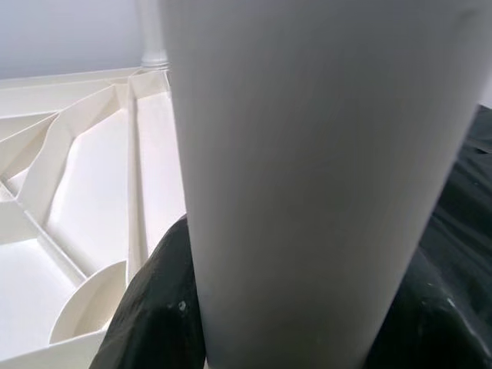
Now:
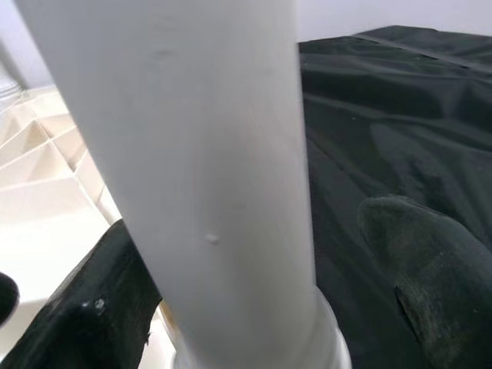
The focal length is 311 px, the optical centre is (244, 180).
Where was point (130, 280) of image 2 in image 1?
on the gripper
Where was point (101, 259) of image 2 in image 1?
on the gripper
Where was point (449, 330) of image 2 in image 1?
out of view
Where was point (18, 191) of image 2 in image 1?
out of view
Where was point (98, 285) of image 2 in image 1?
on the gripper
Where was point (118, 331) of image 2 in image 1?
on the gripper
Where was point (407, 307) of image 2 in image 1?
on the gripper
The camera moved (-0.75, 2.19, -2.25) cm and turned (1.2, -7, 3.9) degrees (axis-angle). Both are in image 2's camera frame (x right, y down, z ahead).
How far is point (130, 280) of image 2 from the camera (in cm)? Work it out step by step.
Same point in image 1: it moves with the camera, so can't triangulate
Depth by eye ≈ 6.4 cm
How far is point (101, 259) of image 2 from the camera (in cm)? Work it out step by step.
Same point in image 1: it moves with the camera, so can't triangulate
Depth by eye ≈ 6.4 cm
